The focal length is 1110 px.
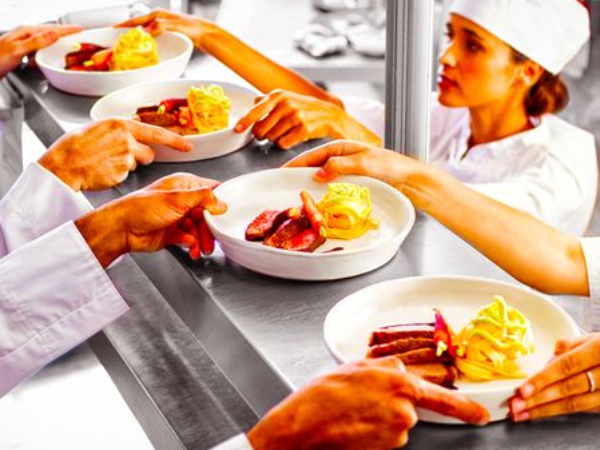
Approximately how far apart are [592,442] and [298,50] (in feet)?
10.8

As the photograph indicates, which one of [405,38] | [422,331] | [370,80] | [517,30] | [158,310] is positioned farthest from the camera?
[370,80]

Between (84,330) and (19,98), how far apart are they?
105 cm

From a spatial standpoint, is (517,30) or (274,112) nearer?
(274,112)

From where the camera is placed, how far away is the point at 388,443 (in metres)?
1.18

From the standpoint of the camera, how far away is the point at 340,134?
2102 millimetres

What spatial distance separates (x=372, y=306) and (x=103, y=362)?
0.69 metres

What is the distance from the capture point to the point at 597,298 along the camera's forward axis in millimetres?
2190

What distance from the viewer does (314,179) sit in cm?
177

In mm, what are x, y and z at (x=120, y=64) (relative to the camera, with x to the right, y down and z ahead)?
(-384, -344, 2364)

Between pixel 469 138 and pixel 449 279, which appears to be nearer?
pixel 449 279

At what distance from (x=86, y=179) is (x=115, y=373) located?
0.34 metres

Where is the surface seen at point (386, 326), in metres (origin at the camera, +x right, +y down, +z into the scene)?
(0.11, 0.13, 1.39)

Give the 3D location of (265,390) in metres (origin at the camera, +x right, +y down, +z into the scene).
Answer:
(-0.04, 0.21, 1.40)

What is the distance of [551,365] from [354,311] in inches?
10.9

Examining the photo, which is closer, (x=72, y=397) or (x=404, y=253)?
(x=404, y=253)

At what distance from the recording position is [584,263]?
218 centimetres

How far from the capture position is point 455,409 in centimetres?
118

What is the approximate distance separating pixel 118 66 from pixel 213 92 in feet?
1.40

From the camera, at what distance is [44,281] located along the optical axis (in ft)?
5.65

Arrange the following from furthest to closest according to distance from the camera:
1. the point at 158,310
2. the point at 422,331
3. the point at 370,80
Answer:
the point at 370,80 → the point at 158,310 → the point at 422,331

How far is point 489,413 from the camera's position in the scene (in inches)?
47.5

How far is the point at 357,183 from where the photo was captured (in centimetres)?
173
